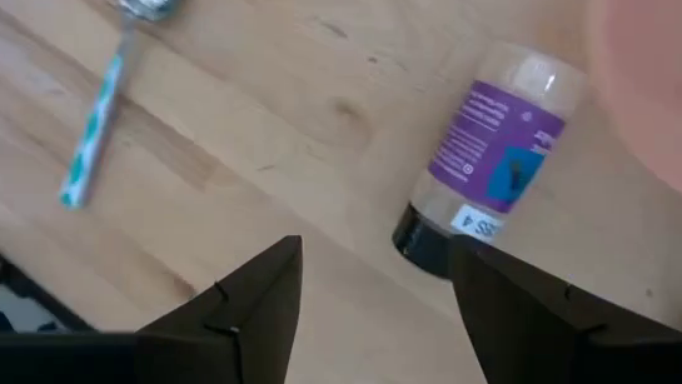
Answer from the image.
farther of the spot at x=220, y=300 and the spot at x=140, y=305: The spot at x=140, y=305
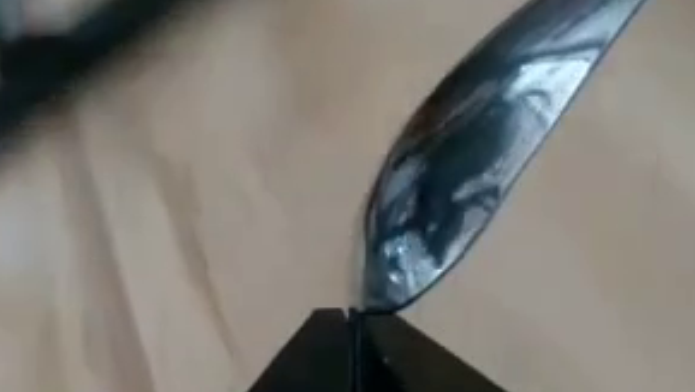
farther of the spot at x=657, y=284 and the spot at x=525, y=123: The spot at x=657, y=284
